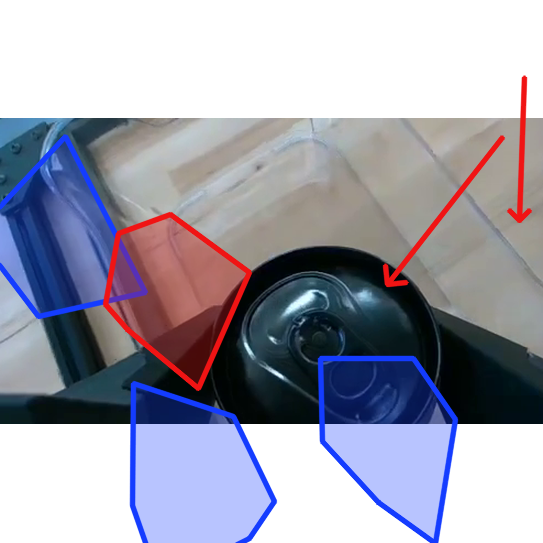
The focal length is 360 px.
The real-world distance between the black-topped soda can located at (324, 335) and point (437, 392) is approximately 3 centimeters.
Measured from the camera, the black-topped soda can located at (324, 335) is 9 centimeters away.
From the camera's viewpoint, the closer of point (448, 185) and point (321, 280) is point (321, 280).
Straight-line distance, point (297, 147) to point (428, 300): 15 centimeters.
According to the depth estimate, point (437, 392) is 8 centimeters from the camera.
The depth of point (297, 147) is 27 centimeters.
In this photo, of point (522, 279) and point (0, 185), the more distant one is point (0, 185).
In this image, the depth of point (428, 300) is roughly 23 centimeters.
